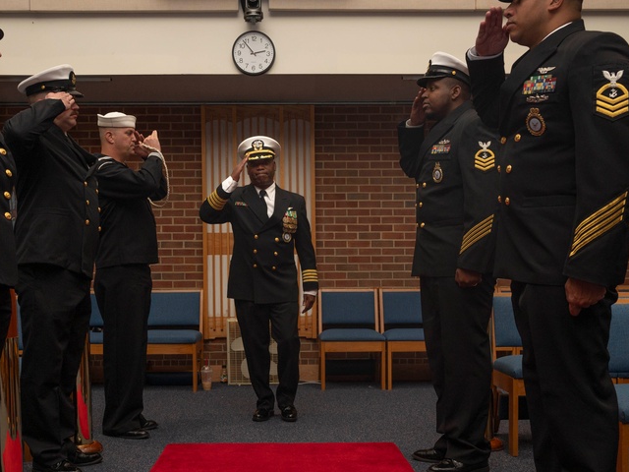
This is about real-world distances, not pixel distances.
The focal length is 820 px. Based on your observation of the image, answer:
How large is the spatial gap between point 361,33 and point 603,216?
4.28 metres

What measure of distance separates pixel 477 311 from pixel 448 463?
0.70 m

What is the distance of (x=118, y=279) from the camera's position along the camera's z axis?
4.49 metres

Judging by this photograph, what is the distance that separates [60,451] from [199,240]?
3757 mm

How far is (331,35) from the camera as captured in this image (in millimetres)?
6228

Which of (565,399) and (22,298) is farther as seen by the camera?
(22,298)

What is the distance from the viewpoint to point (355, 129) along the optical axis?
7.42 metres

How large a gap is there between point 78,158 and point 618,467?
2.67 metres

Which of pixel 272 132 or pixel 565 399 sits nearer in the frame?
pixel 565 399

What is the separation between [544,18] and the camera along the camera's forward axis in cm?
255

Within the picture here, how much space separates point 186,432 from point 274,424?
57 cm

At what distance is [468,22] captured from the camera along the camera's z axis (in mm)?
6308

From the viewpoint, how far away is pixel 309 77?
20.8 ft

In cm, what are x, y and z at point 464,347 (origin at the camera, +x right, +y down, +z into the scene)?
(68, 51, 374)

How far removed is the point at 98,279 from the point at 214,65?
230 centimetres

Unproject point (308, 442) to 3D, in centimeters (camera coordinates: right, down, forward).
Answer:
(-4, 113, 444)

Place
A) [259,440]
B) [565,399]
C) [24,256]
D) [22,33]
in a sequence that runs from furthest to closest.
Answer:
[22,33] > [259,440] > [24,256] > [565,399]

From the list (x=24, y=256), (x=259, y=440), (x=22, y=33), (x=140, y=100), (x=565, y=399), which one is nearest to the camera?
(x=565, y=399)

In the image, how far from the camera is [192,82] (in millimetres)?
6447

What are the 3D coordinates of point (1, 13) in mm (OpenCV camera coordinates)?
(-2348, -1670, 6062)

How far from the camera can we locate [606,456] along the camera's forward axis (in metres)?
2.33

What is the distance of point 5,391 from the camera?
9.59 ft

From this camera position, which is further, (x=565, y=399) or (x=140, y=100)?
(x=140, y=100)
